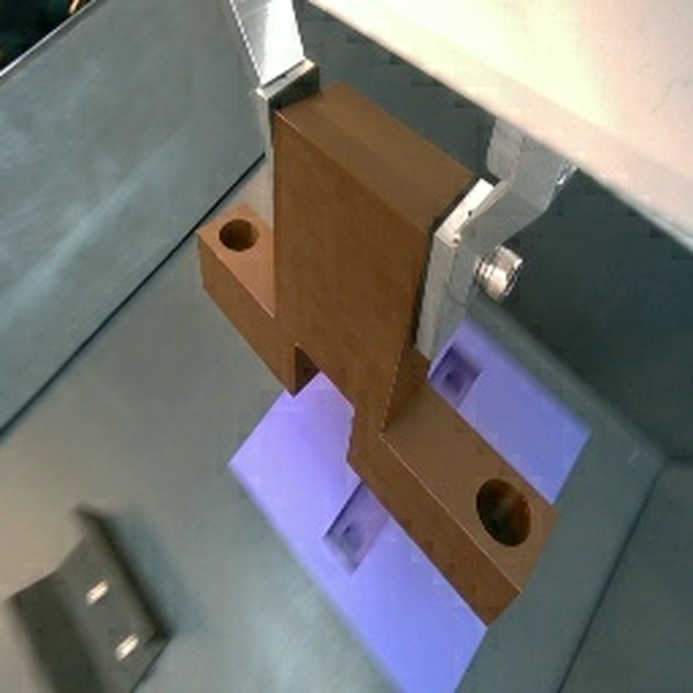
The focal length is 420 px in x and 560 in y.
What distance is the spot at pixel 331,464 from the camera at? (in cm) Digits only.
38.1
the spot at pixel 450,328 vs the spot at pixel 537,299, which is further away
spot at pixel 537,299
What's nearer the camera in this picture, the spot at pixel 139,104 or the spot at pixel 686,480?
spot at pixel 686,480
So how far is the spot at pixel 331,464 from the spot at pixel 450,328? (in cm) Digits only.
27.0
